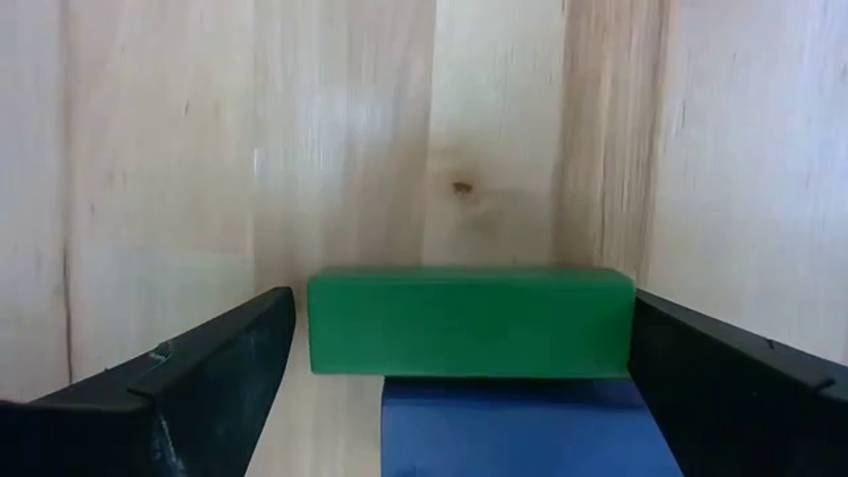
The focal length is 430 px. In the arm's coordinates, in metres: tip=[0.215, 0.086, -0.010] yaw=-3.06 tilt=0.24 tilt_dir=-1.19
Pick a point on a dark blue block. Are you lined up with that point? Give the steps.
Dark blue block: pixel (521, 427)
Spot straight below the gripper: (463, 308)
Offset right in the picture ≈ 0.013 m
Offset up in the picture ≈ -0.024 m
Picture right, in the arm's axes = (cos(yaw), sin(yaw)) = (cos(-3.06), sin(-3.06)) = (-0.997, -0.082)
Picture up, in the arm's axes = (-sin(yaw), cos(yaw)) = (0.082, -0.997)
Move = offset right × picture right + offset up × picture up = 0.013 × (-0.997, -0.082) + (-0.024) × (0.082, -0.997) = (-0.015, 0.023) m
Target = tip + move = (0.215, 0.086) + (-0.015, 0.023) = (0.200, 0.109) m
Distance to move = √((-0.015)² + 0.023²) = 0.027 m
Lined up (within 0.02 m)? 0.027 ≥ 0.02, so no
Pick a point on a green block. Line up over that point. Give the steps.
Green block: pixel (469, 322)
Spot straight below the gripper: (463, 308)
Offset right in the picture ≈ 0.001 m
Offset up in the picture ≈ 0.001 m
Picture right, in the arm's axes = (cos(yaw), sin(yaw)) = (cos(-3.06), sin(-3.06)) = (-0.997, -0.082)
Picture up, in the arm's axes = (-sin(yaw), cos(yaw)) = (0.082, -0.997)
Move = offset right × picture right + offset up × picture up = 0.001 × (-0.997, -0.082) + 0.001 × (0.082, -0.997) = (-0.001, -0.001) m
Target = tip + move = (0.215, 0.086) + (-0.001, -0.001) = (0.214, 0.085) m
Distance to move = √((-0.001)² + (-0.001)²) = 0.001 m
Lined up to begin with (within 0.02 m)? 0.001 < 0.02, so yes
